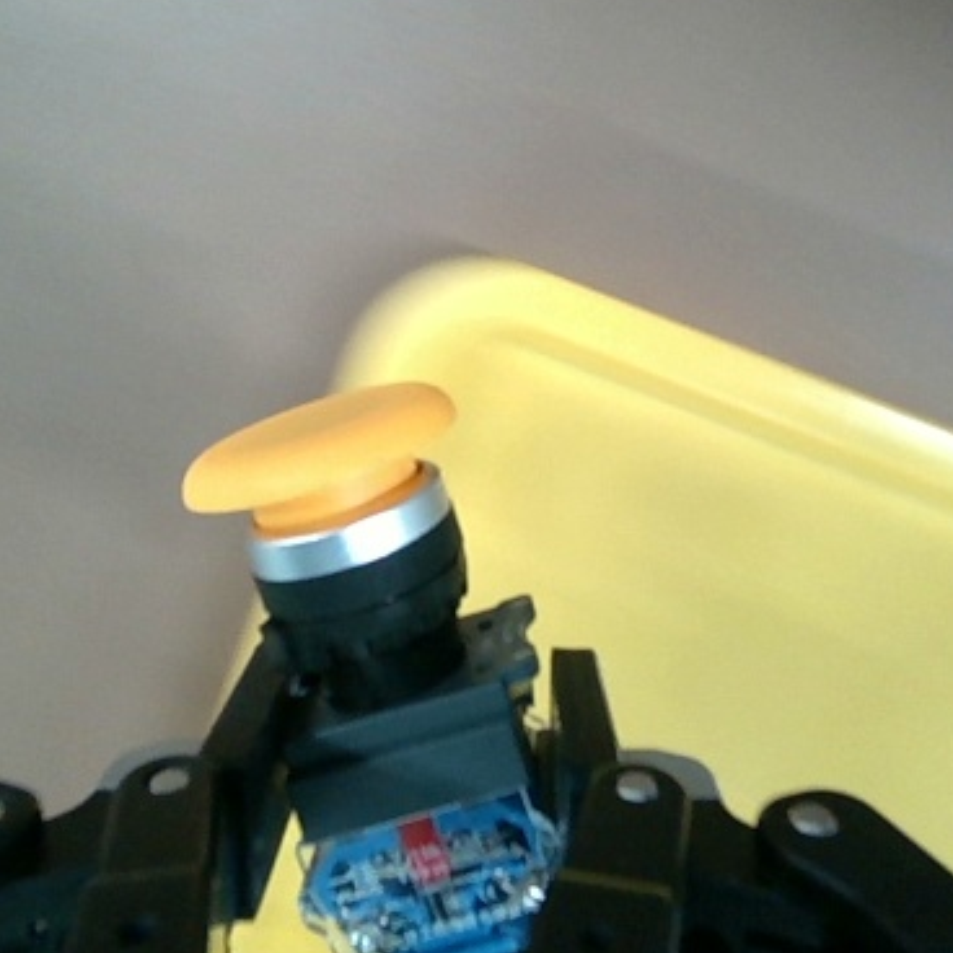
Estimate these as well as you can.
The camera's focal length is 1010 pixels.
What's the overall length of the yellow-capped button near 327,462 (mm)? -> ~36 millimetres.
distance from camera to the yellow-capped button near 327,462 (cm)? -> ~12.8 centimetres.
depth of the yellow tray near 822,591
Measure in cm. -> ~29.2 centimetres.
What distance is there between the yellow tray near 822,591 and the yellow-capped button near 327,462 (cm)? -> ~21.0 centimetres.
